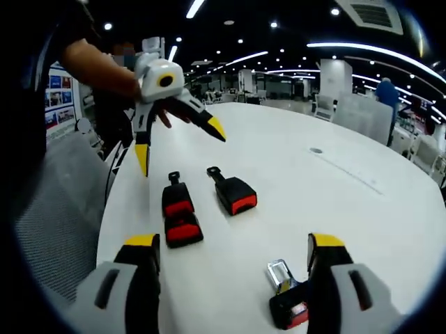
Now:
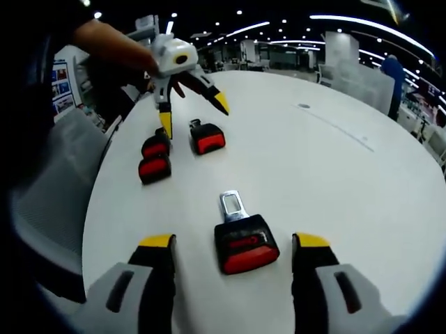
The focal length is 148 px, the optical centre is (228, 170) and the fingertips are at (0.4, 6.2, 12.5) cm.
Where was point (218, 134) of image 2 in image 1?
[252, 195]
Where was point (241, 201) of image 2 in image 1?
[285, 268]
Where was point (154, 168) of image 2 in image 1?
[184, 234]
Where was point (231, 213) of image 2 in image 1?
[279, 282]
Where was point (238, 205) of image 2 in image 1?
[286, 273]
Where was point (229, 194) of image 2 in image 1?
[276, 263]
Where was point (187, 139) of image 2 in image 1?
[209, 192]
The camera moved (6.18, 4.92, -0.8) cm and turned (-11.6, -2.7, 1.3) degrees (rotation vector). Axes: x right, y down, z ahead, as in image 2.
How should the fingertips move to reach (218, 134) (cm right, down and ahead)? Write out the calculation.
Same point in image 1: (252, 195)
Lens distortion: small
Corrected for the turn = (252, 195) rotated by (11.6, 2.7, -1.3) degrees = (259, 164)
Shift in x = 259 - 218 = 41 px
Pixels from centre = 259 - 228 = 31 px
Depth = (focal length · move right - pixels from centre · move ahead) / shift = (148 · 6.18 - 31 · (-0.8)) / 41 = (914.64 - (-24.8)) / 41 = 939.44 / 41 = 22.9 cm
Right of the camera = (x - centre x) · depth / focal length = (218 - 228) · 22.9 / 148 = -1.5 cm
Down from the camera = (y - centre y) · depth / focal length = (134 - 170) · 22.9 / 148 = -5.6 cm
From the fingertips = (right, down, depth) - fingertips = (-1.5, -5.6, 22.9) - (0.4, 6.2, 12.5) = (-1.9, -11.8, 10.4) cm
If I closed now, would that point be between the fingertips? no
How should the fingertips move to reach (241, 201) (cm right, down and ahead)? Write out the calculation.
Same point in image 1: (285, 268)
Lens distortion: too large to triangulate
Depth ≈ 16.9 cm
Right of the camera = (x - centre x) · depth / focal length = (241 - 228) · 16.9 / 148 = 1.5 cm
Down from the camera = (y - centre y) · depth / focal length = (201 - 170) · 16.9 / 148 = 3.5 cm
From the fingertips = (right, down, depth) - fingertips = (1.5, 3.5, 16.9) - (0.4, 6.2, 12.5) = (1.1, -2.7, 4.4) cm
If I closed now, would that point be between the fingertips? no
